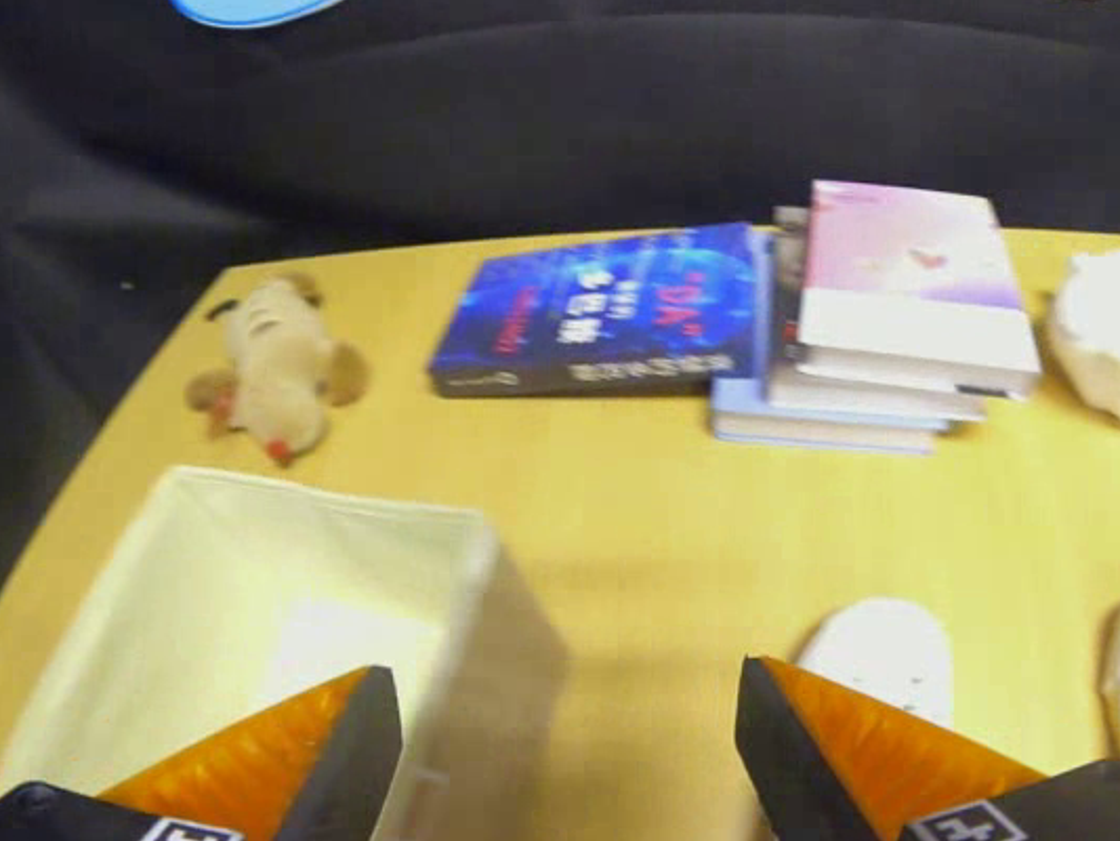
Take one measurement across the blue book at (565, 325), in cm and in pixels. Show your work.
Actual span ~ 27.7 cm
Edge pixels: (439, 339), (773, 302)
Apparent span = sqrt((773 - 439)**2 + (339 - 302)**2) = 336 px
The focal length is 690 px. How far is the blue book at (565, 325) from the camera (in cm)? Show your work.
Depth = focal length * actual span / apparent span = 690 * 27.7 / 336 = 56.9 cm
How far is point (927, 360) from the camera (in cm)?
40.0
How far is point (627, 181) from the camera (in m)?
0.75
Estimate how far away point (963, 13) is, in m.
0.53
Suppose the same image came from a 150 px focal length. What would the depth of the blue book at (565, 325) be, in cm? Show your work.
Depth = focal length * actual span / apparent span = 150 * 27.7 / 336 = 12.4 cm
